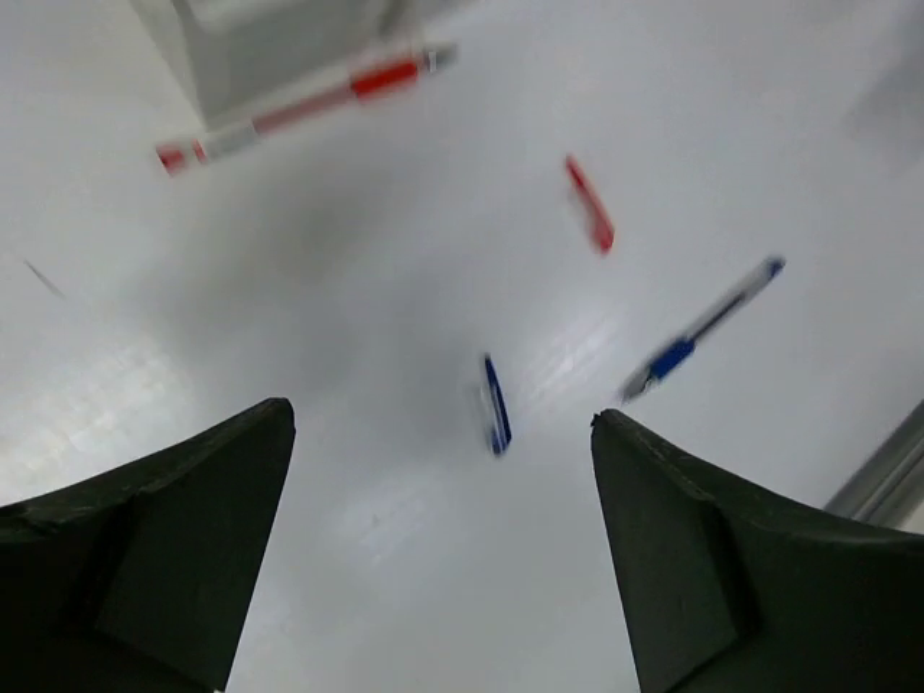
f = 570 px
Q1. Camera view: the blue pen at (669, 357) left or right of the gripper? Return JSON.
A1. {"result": "right"}

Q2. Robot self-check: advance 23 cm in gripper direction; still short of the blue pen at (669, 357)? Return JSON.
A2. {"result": false}

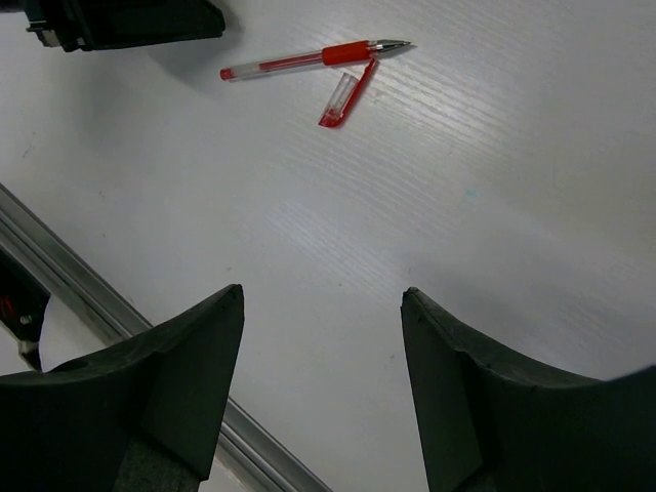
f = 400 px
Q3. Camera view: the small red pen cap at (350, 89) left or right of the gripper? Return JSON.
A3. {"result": "right"}

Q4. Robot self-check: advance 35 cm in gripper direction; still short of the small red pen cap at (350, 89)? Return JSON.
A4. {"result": false}

